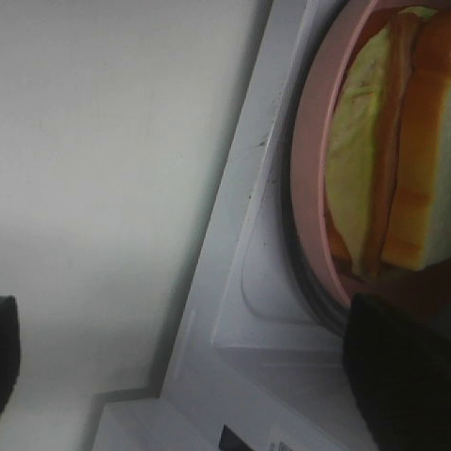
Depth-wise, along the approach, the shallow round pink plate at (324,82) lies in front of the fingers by 13.0 centimeters.
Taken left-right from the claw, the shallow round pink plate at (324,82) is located 7.0 centimeters to the right.
